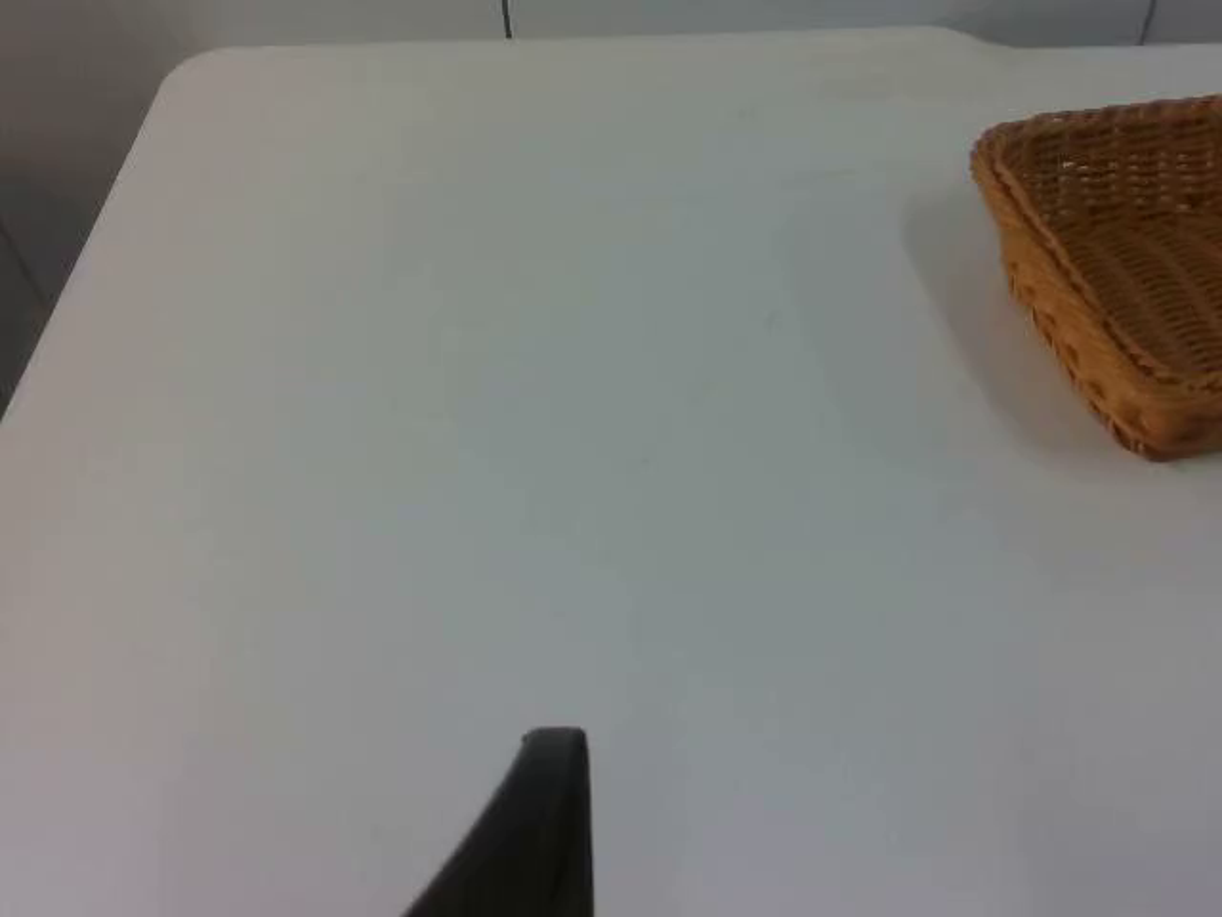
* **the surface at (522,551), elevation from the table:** 0.0 cm
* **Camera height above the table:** 38.9 cm
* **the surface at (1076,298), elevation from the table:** 6.6 cm
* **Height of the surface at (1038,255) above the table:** 6.3 cm
